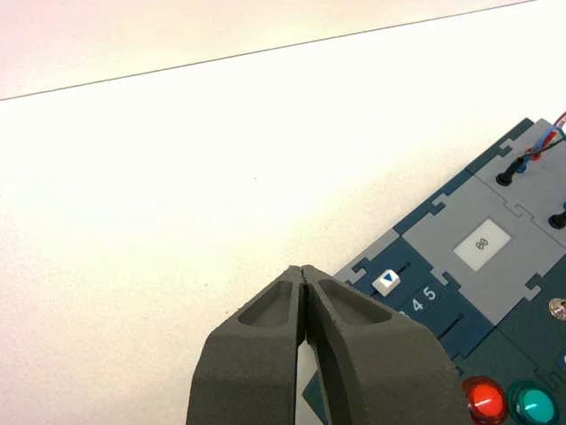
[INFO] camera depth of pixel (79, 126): 0.515 m
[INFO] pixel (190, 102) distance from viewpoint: 0.528 m
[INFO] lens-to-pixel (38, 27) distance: 0.472 m
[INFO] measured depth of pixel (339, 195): 0.449 m
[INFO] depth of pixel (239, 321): 0.091 m
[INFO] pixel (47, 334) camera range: 0.385 m
